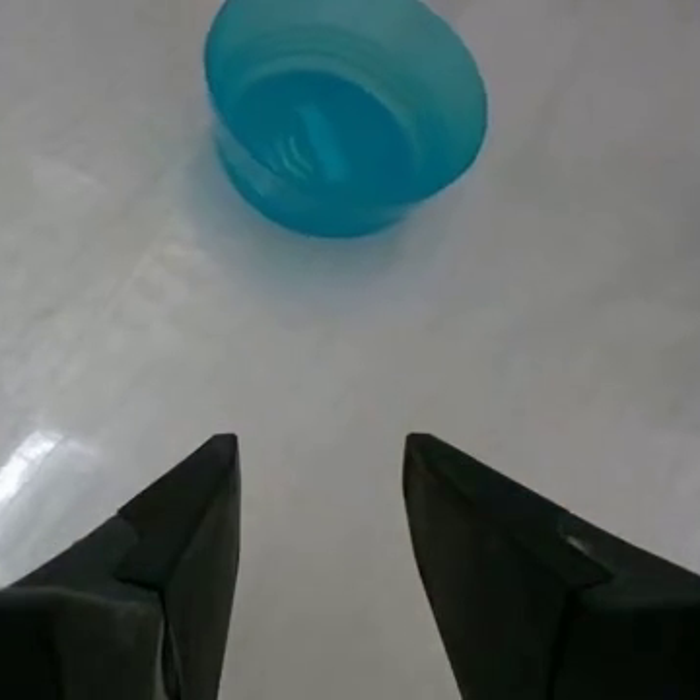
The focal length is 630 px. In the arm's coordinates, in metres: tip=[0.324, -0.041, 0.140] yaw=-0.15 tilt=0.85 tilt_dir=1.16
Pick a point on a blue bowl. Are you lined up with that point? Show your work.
Blue bowl: pixel (343, 76)
Spot straight below the gripper: (193, 570)
Error right in the image ≈ 0.058 m
Error up in the image ≈ 0.228 m
Image right, in the arm's axes = (cos(yaw), sin(yaw)) = (cos(-0.15), sin(-0.15)) = (0.989, -0.149)
Image up, in the arm's axes = (-sin(yaw), cos(yaw)) = (0.149, 0.989)
Move = error right * image right + error up * image up = 0.058 * (0.989, -0.149) + 0.228 * (0.149, 0.989) = (0.091, 0.217) m
New position = tip + move = (0.324, -0.041) + (0.091, 0.217) = (0.415, 0.176) m
Distance to move = sqrt(0.091^2 + 0.217^2) = 0.235 m
Lined up (within 0.02 m)? 0.235 >= 0.02, so no
